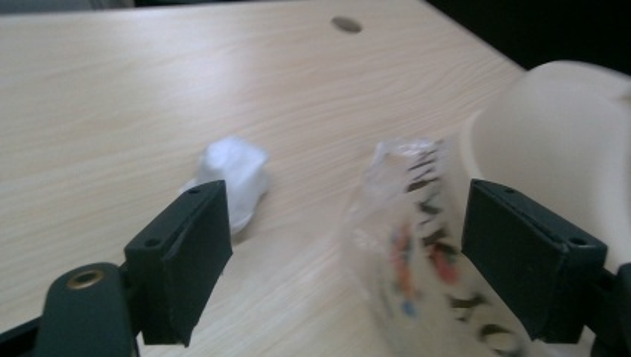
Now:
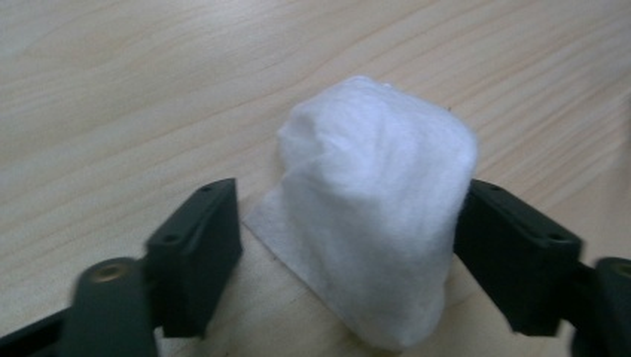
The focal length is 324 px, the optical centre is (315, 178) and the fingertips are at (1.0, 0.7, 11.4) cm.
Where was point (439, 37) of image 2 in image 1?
[286, 127]
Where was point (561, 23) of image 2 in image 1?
[351, 126]
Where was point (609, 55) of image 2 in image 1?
[371, 141]
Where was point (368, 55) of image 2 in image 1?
[248, 133]
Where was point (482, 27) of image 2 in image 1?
[310, 125]
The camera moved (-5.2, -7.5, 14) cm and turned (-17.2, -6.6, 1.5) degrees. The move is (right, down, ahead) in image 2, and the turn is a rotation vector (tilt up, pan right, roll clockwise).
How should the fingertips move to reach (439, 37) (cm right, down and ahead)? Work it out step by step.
Match in image 1: (286, 127)
Lens distortion: small
Corrected for the turn = (286, 127) rotated by (17.2, 6.6, -1.5) degrees = (320, 20)
Disparity in x = 320 − 439 = -119 px
Pixels from centre = 320 − 315 = 5 px
Depth = (focal length × move right − pixels from centre × move ahead) / disparity = (324 × (-5.2) − 5 × 14) / (-119) = (-1684.8 − 70) / (-119) = -1754.8 / (-119) = 14.7 cm
Right of the camera = (x − centre x) × depth / focal length = (439 − 315) × 14.7 / 324 = 5.6 cm
Down from the camera = (y − centre y) × depth / focal length = (37 − 178) × 14.7 / 324 = -6.4 cm
Offset = (right, down, depth) − fingertips = (5.6, -6.4, 14.7) − (1.0, 0.7, 11.4) = (4.6, -7.1, 3.3) cm
If I closed now, would that point be between the fingertips? no
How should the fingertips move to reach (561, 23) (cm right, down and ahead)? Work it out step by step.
Match in image 1: (351, 126)
Lens distortion: small
Corrected for the turn = (351, 126) rotated by (17.2, 6.6, -1.5) degrees = (393, 14)
Disparity in x = 393 − 561 = -168 px
Pixels from centre = 393 − 315 = 78 px
Depth = (focal length × move right − pixels from centre × move ahead) / disparity = (324 × (-5.2) − 78 × 14) / (-168) = (-1684.8 − 1092) / (-168) = -2776.8 / (-168) = 16.5 cm
Right of the camera ≈ 12.7 cm
Down from the camera ≈ -8.0 cm
Offset = (right, down, depth) − fingertips = (12.7, -8.0, 16.5) − (1.0, 0.7, 11.4) = (11.7, -8.7, 5.1) cm
If I closed now, would that point be between the fingertips? no
